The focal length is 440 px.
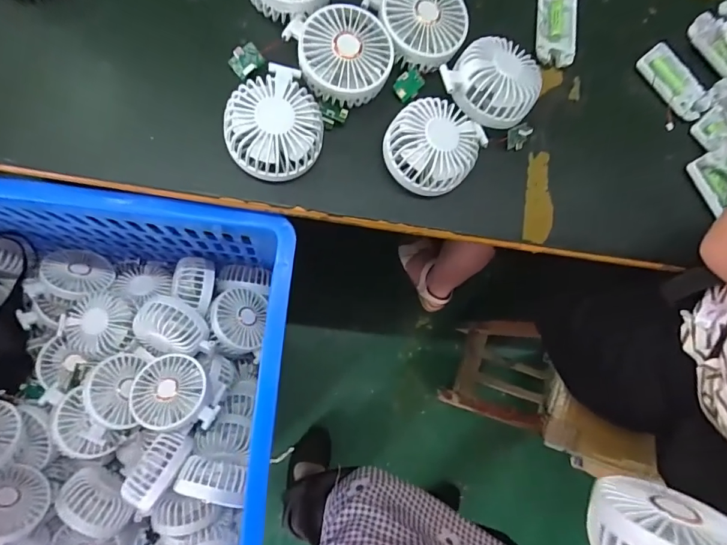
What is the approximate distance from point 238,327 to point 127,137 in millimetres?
256

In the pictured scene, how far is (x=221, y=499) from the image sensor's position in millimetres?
476

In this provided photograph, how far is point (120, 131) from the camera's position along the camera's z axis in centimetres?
44.6

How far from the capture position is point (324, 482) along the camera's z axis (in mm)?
742

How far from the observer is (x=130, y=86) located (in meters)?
0.429

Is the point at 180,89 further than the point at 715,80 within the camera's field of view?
No

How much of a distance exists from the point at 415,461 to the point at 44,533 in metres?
0.773

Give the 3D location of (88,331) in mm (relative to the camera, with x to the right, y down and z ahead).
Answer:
(-338, 72, 537)

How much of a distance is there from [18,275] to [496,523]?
1.054m

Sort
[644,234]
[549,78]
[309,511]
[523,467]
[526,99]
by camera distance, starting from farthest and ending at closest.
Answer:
[523,467] > [309,511] > [644,234] > [549,78] > [526,99]

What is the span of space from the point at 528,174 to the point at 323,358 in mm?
745

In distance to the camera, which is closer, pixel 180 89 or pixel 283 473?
pixel 180 89

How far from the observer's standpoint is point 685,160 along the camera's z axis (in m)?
0.512

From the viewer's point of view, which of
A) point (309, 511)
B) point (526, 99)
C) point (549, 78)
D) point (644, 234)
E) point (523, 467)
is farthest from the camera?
point (523, 467)

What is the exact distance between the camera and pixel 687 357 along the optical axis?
0.467 metres

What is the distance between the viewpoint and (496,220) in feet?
1.552

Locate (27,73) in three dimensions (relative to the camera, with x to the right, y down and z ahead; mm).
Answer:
(-307, -182, 400)

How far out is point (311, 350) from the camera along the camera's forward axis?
108.4 cm

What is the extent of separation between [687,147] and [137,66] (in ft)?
1.989

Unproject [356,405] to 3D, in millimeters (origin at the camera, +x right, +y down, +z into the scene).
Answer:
(-18, 327, 1077)

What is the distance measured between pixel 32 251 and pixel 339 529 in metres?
0.539

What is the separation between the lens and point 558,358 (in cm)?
64.7

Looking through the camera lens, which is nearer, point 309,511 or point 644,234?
point 644,234
